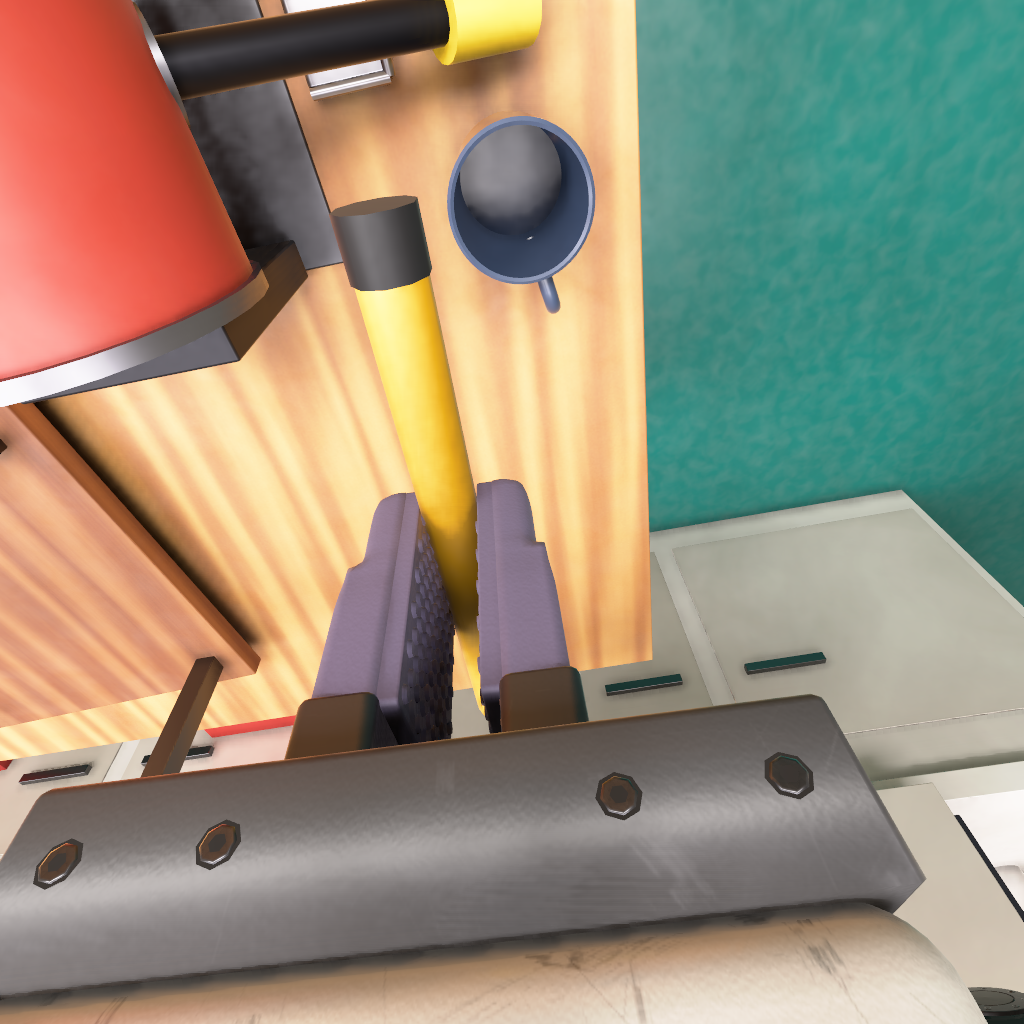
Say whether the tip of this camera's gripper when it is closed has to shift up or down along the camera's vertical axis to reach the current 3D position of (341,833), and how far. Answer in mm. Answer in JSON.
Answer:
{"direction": "down", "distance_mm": 25}

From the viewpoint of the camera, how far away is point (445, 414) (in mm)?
97

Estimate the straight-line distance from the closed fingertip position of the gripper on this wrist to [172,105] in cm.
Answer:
28.8

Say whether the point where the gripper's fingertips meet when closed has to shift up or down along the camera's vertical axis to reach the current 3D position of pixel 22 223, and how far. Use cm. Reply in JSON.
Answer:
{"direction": "up", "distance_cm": 12.2}

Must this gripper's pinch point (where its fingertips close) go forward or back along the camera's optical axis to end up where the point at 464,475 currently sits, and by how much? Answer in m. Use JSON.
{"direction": "back", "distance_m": 0.024}

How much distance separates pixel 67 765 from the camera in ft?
4.656

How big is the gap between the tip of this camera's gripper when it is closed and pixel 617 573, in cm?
59.8

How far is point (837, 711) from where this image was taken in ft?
3.866

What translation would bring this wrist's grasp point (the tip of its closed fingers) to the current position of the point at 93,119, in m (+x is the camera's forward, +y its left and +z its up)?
(0.092, 0.159, 0.168)

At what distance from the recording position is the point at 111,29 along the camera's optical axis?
22.8cm

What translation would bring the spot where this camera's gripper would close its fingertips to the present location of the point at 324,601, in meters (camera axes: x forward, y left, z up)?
(0.576, 0.230, -0.106)

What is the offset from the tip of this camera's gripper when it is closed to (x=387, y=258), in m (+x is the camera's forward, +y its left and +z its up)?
(-0.052, 0.007, 0.045)

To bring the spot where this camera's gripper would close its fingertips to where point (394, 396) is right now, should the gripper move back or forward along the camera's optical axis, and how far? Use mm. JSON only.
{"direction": "back", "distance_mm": 37}

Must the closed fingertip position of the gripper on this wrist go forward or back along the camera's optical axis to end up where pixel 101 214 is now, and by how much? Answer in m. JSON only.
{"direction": "forward", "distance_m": 0.100}

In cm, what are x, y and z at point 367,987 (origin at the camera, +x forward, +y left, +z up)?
(4.8, 1.3, -4.2)

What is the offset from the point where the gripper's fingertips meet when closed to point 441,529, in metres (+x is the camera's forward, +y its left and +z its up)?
(-0.019, 0.003, 0.005)

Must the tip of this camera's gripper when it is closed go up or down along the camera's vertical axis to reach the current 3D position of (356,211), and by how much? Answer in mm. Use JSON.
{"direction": "up", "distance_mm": 51}

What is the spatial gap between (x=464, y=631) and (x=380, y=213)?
0.298 feet
